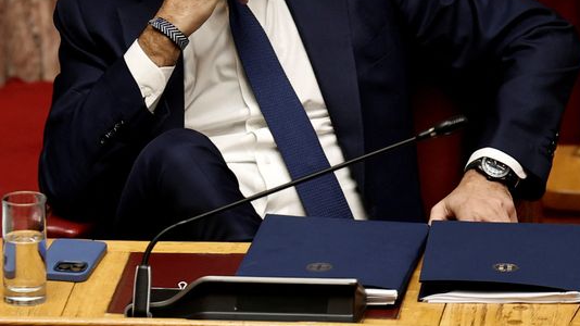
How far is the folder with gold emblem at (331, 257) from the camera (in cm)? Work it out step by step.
Opposite edges: (244, 256), (416, 265)
Actual size across the view: about 23.4 cm
Size in the image = sqrt((416 - 244)^2 + (265 - 256)^2) = 172 px
Focal length: about 7900 px
Distance = focal length * actual size / size in the image = 7900 * 23.4 / 172 = 1074.8 cm
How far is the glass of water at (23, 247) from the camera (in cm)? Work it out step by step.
Opposite edges: (23, 191), (25, 305)
Actual size across the view: about 15.3 cm
Size in the image = sqrt((25 - 23)^2 + (305 - 191)^2) = 114 px
Distance = focal length * actual size / size in the image = 7900 * 15.3 / 114 = 1060.3 cm
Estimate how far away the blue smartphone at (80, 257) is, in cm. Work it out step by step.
Opposite edges: (45, 254), (104, 254)
Actual size across the view: about 8.1 cm
Size in the image = 104 - 45 = 59 px
Distance = focal length * actual size / size in the image = 7900 * 8.1 / 59 = 1084.6 cm
